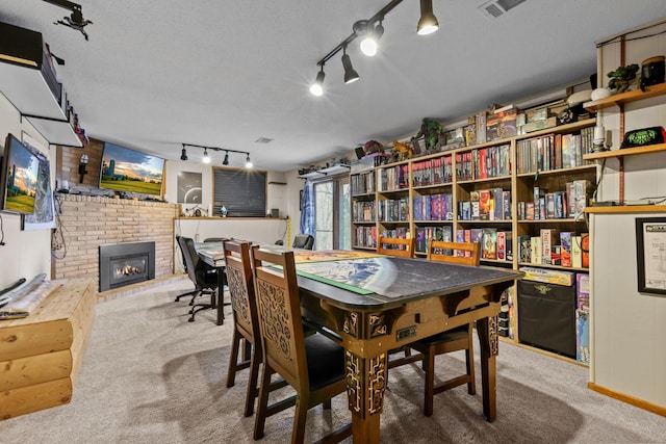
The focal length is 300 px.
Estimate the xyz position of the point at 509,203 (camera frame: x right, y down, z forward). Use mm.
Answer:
(1643, -174, 2820)

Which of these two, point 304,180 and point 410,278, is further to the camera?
point 304,180

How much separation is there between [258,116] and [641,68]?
10.2 ft

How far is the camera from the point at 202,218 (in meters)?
5.82

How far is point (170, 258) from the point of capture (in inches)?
216

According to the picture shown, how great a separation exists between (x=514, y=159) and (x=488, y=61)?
92 cm

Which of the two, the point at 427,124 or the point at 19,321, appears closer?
the point at 19,321

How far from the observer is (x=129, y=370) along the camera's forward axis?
2.23 meters

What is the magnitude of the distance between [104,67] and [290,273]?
7.79 ft

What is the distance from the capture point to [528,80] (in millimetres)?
2543

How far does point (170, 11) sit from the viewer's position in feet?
5.58

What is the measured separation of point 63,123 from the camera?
2.81 metres

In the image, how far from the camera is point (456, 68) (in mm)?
2336

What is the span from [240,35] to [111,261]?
4026 mm

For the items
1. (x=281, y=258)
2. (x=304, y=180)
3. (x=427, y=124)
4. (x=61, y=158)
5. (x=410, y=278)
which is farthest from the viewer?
(x=304, y=180)

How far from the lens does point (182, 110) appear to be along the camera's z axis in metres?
3.19

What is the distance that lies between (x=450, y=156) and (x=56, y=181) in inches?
192

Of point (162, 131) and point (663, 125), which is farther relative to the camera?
point (162, 131)

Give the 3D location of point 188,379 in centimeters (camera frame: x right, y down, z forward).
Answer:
(-100, 109, 211)

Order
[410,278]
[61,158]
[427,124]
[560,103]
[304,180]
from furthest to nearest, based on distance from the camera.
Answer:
1. [304,180]
2. [61,158]
3. [427,124]
4. [560,103]
5. [410,278]

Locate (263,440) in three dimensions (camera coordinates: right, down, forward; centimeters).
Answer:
(-34, 108, 149)

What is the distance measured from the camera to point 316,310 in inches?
52.9

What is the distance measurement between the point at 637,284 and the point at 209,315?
3.74 m
